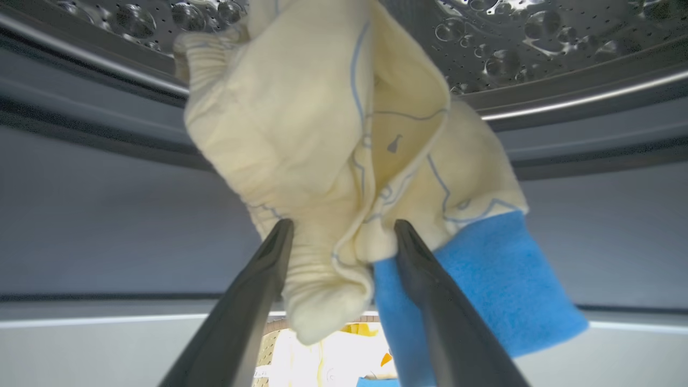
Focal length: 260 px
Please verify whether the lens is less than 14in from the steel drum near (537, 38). yes
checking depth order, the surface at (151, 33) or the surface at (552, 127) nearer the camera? the surface at (552, 127)
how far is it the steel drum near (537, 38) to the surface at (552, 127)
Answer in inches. approx. 5.1in
